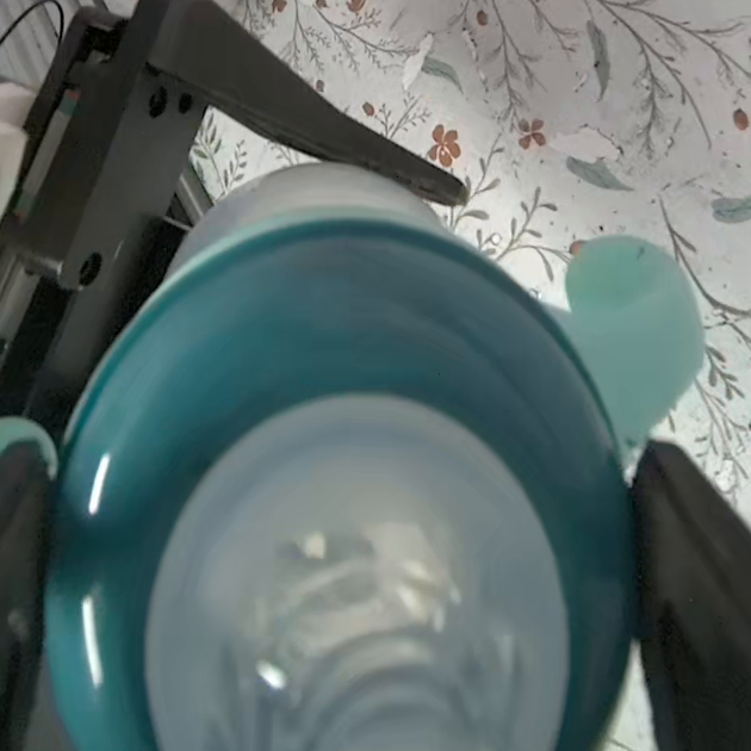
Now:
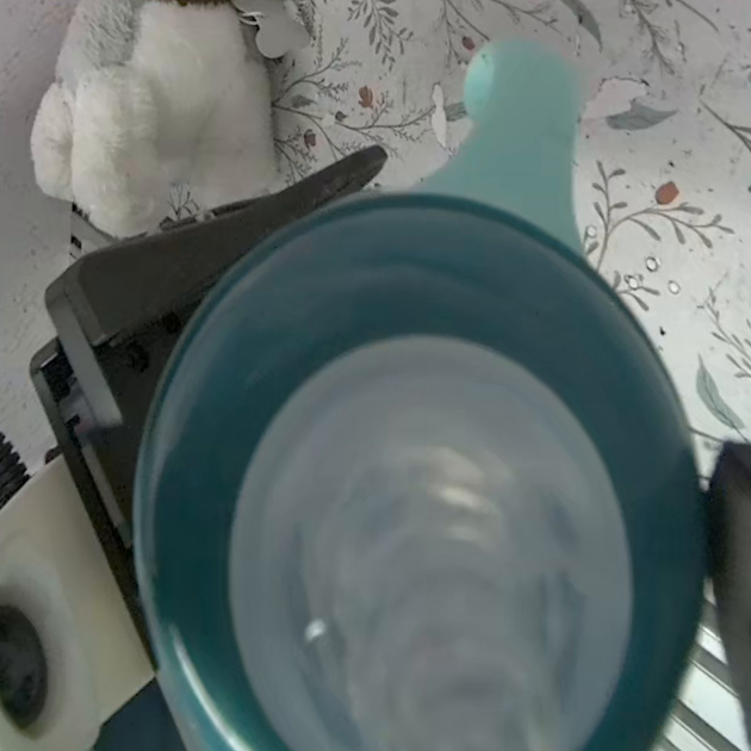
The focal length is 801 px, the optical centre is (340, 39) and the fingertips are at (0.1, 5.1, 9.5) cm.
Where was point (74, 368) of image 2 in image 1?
[116, 52]
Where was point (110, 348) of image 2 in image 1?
[155, 76]
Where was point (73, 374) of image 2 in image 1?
[109, 53]
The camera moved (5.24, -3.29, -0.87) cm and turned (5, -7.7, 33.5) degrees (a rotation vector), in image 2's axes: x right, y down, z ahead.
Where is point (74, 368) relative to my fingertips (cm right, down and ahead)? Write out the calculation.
Same point in image 1: (116, 52)
Lens distortion: small
Without the rotation = (116, 52) rotated by (-5, 7.7, -33.5) degrees = (284, 207)
Shift in x = 284 - 74 = 210 px
Pixels from centre = 284 - 340 = -56 px
Depth = (focal length * move right - pixels from centre * move ahead) / shift = (801 * 5.24 - (-56) * (-0.87)) / 210 = (4197.24 - 48.72) / 210 = 4148.52 / 210 = 19.8 cm
Right of the camera ≈ -6.6 cm
Down from the camera ≈ 7.6 cm
From the fingertips = (right, down, depth) - fingertips = (-6.6, 7.6, 19.8) - (0.1, 5.1, 9.5) = (-6.7, 2.5, 10.3) cm
Between the fingers? no
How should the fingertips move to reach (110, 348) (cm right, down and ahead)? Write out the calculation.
Same point in image 1: (155, 76)
Lens distortion: small
Without the rotation = (155, 76) rotated by (-5, 7.7, -33.5) degrees = (328, 207)
Shift in x = 328 - 110 = 218 px
Pixels from centre = 328 - 340 = -12 px
Depth = (focal length * move right - pixels from centre * move ahead) / shift = (801 * 5.24 - (-12) * (-0.87)) / 218 = (4197.24 - 10.44) / 218 = 4186.8 / 218 = 19.2 cm
Right of the camera ≈ -5.5 cm
Down from the camera ≈ 6.9 cm
From the fingertips = (right, down, depth) - fingertips = (-5.5, 6.9, 19.2) - (0.1, 5.1, 9.5) = (-5.6, 1.8, 9.7) cm
Between the fingers? no
